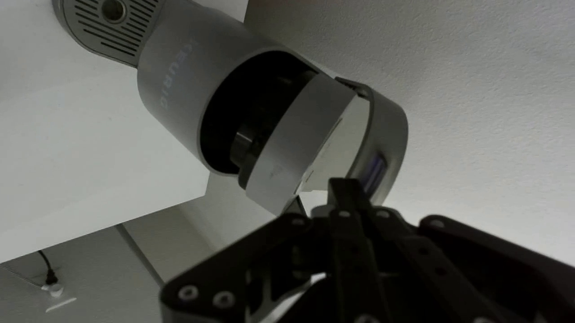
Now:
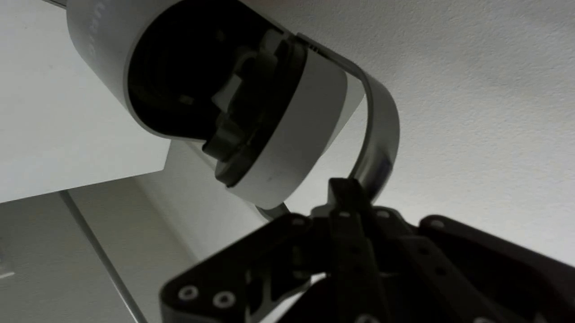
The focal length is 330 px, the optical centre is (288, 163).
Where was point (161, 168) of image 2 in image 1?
[203, 193]
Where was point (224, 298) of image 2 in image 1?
on the gripper
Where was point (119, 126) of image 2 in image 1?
[167, 160]
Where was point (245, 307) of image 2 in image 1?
on the gripper
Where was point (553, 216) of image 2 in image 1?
out of view
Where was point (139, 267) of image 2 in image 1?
hidden
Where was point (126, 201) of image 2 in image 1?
[168, 222]
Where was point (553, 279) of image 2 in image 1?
on the gripper
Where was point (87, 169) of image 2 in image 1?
[141, 201]
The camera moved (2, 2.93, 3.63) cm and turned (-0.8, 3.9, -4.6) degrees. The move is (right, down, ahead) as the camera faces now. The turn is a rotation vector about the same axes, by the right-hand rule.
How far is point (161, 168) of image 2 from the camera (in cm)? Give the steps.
In image 1: (203, 193)
Lens distortion: small
Corrected for the turn = (203, 193) rotated by (0.8, -3.9, 4.6) degrees = (177, 181)
Parallax in x = 177 - 161 = 16 px
Pixels from centre = 177 - 288 = -111 px
Depth = (focal length × move right - pixels from centre × move ahead) / parallax = (330 × 2 - (-111) × 3.63) / 16 = (660 - (-402.93)) / 16 = 1062.93 / 16 = 66.4 cm
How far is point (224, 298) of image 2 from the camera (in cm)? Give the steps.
In image 1: it moves with the camera, so can't triangulate
Depth by eye ≈ 8.6 cm
